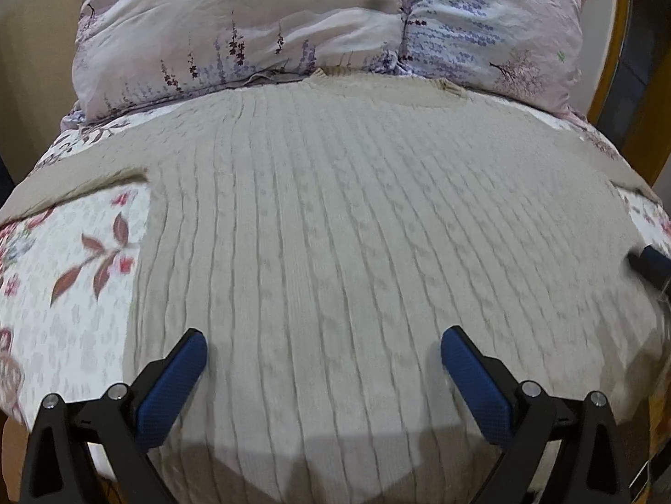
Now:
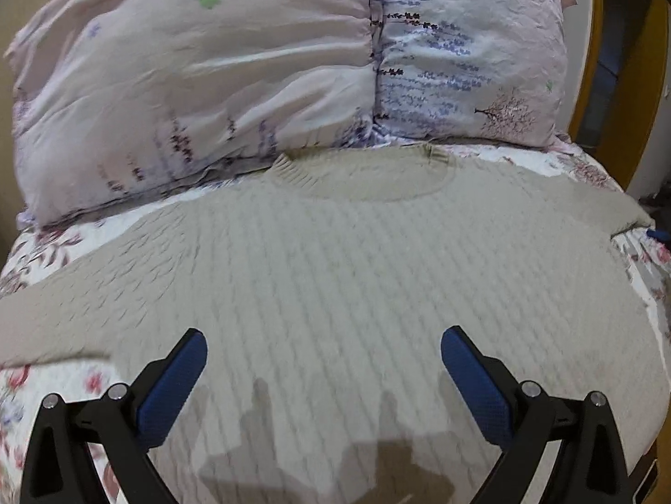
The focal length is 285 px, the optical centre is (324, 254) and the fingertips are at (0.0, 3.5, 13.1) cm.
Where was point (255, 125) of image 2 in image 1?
[300, 42]
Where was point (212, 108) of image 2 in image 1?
[266, 25]
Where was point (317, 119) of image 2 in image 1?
[350, 45]
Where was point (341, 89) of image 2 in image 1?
[372, 26]
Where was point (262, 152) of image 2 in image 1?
[302, 67]
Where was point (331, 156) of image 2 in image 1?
[360, 76]
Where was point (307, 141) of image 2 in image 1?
[340, 61]
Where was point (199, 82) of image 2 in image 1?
[259, 3]
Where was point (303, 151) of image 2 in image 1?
[336, 69]
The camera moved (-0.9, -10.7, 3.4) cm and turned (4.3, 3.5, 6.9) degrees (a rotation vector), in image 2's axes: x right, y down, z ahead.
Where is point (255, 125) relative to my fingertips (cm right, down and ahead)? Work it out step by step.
Same point in image 1: (300, 42)
Lens distortion: too large to triangulate
Depth ≈ 27.3 cm
Right of the camera ≈ -7.3 cm
Down from the camera ≈ -13.6 cm
Offset = (right, down, depth) - fingertips = (-7.3, -13.6, 27.3) - (0.0, 3.5, 13.1) = (-7.3, -17.1, 14.2) cm
Would closing now pinch that exact spot? no
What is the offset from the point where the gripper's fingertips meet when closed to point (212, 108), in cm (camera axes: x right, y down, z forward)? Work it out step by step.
Same point in image 1: (266, 25)
Lens distortion: too large to triangulate
Depth ≈ 24.5 cm
Right of the camera ≈ -11.4 cm
Down from the camera ≈ -14.8 cm
Offset = (right, down, depth) - fingertips = (-11.4, -14.8, 24.5) - (0.0, 3.5, 13.1) = (-11.4, -18.3, 11.4) cm
Would closing now pinch that exact spot? no
